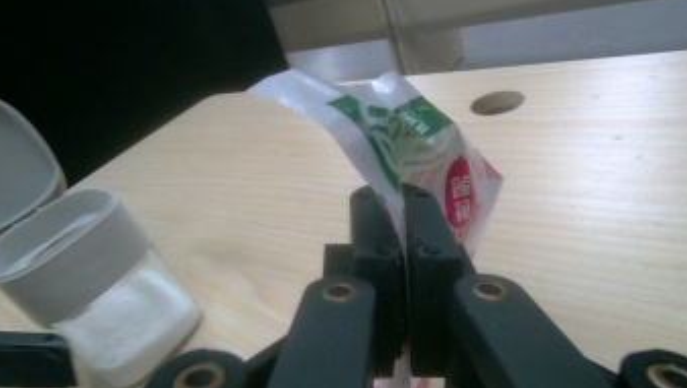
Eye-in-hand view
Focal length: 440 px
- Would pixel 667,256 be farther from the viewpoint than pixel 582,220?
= No.
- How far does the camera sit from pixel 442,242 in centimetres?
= 8.2
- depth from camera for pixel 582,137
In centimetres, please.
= 33.3
